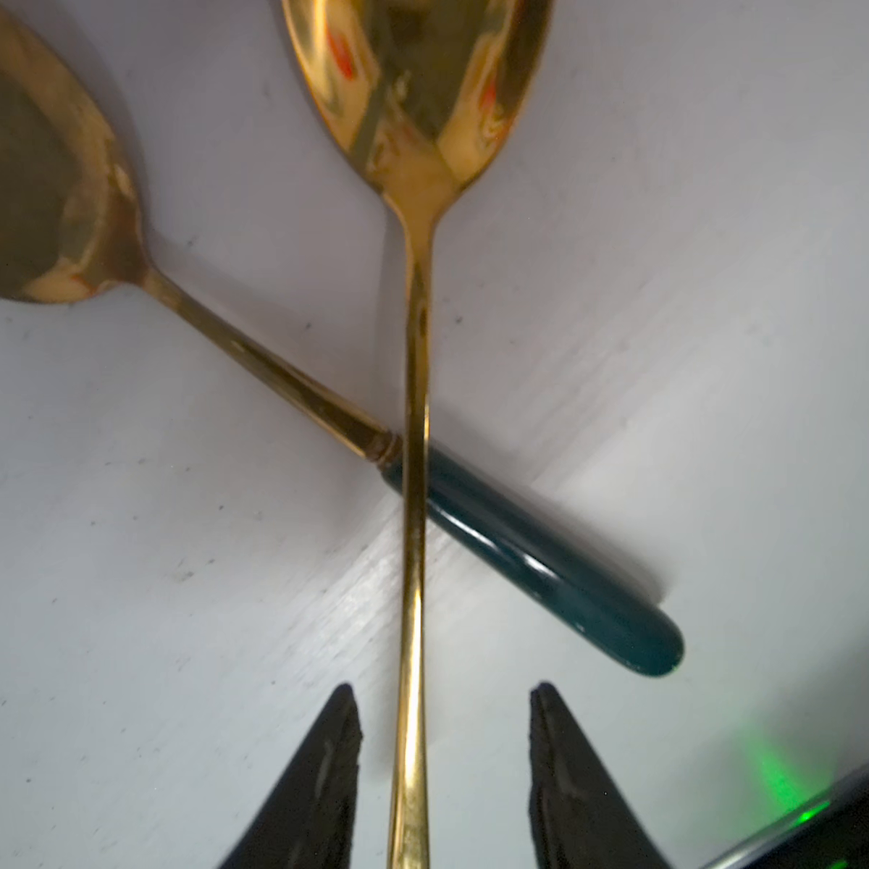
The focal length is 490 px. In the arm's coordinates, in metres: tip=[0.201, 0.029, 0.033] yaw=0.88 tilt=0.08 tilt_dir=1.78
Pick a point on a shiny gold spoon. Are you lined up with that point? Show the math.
Shiny gold spoon: at (397, 77)
Going straight down, the gripper lands at: (433, 630)
Offset right in the picture ≈ -0.006 m
Offset up in the picture ≈ 0.100 m
Picture right, in the arm's axes = (cos(yaw), sin(yaw)) = (cos(0.88), sin(0.88)) = (0.637, 0.771)
Picture up, in the arm's axes = (-sin(yaw), cos(yaw)) = (-0.771, 0.637)
Move = offset right × picture right + offset up × picture up = -0.006 × (0.637, 0.771) + 0.100 × (-0.771, 0.637) = (-0.081, 0.059) m
New position = tip + move = (0.201, 0.029) + (-0.081, 0.059) = (0.120, 0.088) m
Length of the move = √((-0.081)² + 0.059²) = 0.100 m
Lined up (within 0.02 m)? 0.100 ≥ 0.02, so no
